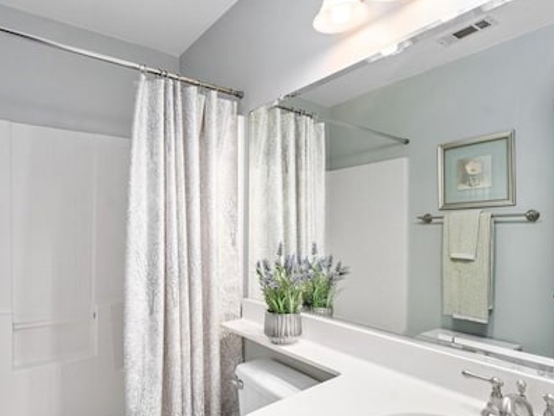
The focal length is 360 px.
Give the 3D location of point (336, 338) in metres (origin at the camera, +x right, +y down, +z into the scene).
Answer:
(0.20, 0.44, 1.22)

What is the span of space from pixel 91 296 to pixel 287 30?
170 cm

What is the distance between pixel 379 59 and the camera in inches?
46.0

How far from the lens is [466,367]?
90 cm

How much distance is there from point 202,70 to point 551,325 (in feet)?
6.49

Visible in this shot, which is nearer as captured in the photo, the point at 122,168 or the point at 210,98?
the point at 210,98

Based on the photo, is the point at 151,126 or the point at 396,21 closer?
the point at 396,21

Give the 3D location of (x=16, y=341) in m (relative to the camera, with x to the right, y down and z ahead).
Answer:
(-1.34, 0.68, 1.74)

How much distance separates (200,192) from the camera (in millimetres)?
1621

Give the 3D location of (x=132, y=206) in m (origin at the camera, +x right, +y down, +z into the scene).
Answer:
(-0.58, 0.00, 1.41)

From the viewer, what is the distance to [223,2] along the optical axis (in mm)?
1850

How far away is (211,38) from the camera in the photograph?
205 cm

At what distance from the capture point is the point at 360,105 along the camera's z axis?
1245 mm

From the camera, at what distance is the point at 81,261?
1952 mm

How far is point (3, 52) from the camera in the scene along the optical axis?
1.83 m

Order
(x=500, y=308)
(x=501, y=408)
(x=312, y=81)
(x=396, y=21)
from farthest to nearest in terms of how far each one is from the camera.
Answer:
(x=312, y=81), (x=396, y=21), (x=500, y=308), (x=501, y=408)

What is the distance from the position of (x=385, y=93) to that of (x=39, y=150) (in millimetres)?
1747

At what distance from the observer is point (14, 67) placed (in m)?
1.86

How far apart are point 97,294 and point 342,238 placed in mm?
1491

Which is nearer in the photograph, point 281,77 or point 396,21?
point 396,21

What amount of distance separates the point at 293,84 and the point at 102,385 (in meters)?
1.89

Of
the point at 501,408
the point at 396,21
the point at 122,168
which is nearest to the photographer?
the point at 501,408

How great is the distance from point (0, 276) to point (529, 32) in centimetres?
226
